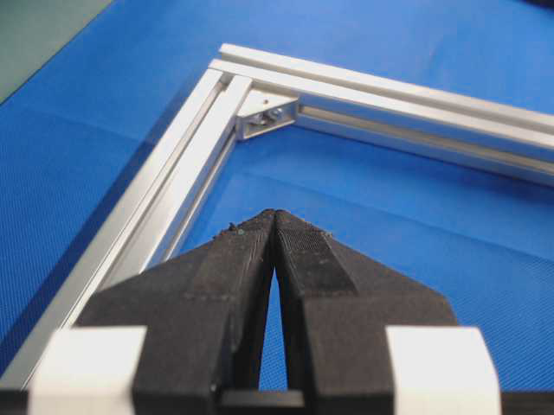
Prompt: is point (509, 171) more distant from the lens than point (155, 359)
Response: yes

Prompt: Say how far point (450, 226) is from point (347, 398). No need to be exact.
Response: The vector from point (450, 226) to point (347, 398) has a length of 25 centimeters.

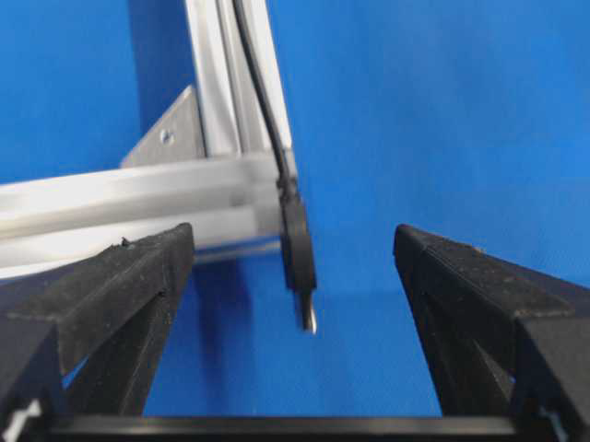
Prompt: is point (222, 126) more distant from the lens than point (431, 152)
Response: no

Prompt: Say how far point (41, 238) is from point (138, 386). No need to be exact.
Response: The vector from point (41, 238) to point (138, 386) has a length of 9 centimeters.

